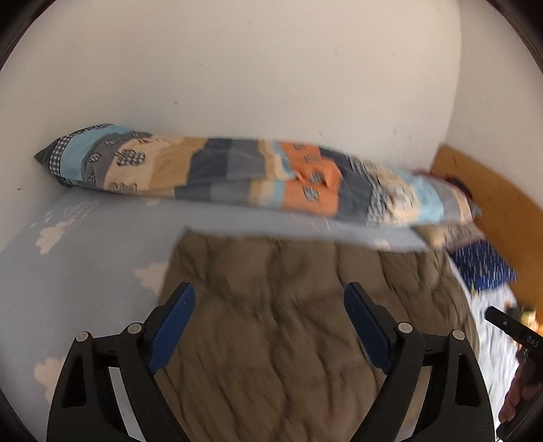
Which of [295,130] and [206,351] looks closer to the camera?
[206,351]

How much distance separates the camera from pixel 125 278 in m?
0.31

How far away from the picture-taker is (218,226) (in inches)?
19.58

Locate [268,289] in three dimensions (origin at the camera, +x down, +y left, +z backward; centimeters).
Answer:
(7.2, 0.2, -23.5)

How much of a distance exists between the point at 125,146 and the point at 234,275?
561 mm

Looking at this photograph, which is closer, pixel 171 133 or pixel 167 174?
pixel 167 174

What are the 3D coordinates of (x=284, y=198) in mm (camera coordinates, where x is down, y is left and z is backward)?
(-77, -37, -567)

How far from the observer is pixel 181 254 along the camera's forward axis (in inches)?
10.42

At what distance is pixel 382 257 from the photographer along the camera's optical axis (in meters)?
0.31

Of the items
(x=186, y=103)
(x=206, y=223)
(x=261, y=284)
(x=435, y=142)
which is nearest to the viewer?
(x=261, y=284)

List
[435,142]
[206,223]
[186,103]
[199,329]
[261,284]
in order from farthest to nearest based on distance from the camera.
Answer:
[435,142] → [186,103] → [206,223] → [261,284] → [199,329]

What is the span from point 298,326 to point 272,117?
0.89 meters

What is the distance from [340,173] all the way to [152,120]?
884 millimetres

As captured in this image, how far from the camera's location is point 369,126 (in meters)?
0.90

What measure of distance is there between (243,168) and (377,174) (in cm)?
47.4

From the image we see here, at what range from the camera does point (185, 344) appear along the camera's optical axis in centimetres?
19.4

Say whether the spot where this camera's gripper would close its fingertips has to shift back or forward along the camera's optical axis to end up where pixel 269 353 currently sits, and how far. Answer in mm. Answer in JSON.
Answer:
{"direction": "forward", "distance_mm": 53}

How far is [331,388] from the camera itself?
0.517ft

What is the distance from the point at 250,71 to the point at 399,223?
0.86 meters

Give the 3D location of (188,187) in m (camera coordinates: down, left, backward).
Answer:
(-0.106, 0.225, -0.532)

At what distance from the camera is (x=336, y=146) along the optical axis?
95.7 centimetres

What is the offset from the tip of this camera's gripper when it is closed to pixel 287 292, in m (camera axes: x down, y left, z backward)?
(0.039, -0.020, -0.099)

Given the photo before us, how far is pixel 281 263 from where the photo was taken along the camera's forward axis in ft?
0.81

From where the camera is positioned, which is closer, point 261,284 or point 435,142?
point 261,284

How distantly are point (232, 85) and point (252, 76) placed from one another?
98 mm

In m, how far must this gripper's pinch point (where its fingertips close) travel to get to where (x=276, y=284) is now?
0.11

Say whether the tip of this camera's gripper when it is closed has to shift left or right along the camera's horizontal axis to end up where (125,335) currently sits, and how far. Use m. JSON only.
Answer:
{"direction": "left", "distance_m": 0.056}
